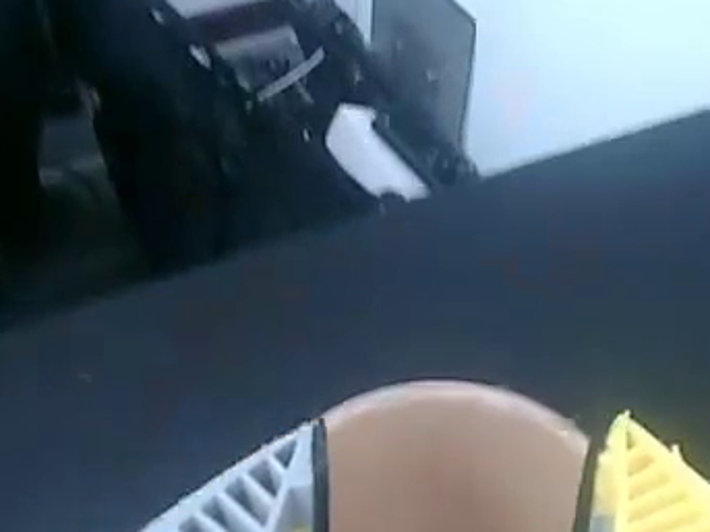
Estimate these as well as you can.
sensor-to-point (679, 510) distance - 10.3 centimetres
point (305, 481) to point (679, 510) straight line - 4.4 centimetres
camera range to point (305, 481) - 11.4 centimetres
point (646, 526) distance from point (702, 510) - 0.7 centimetres
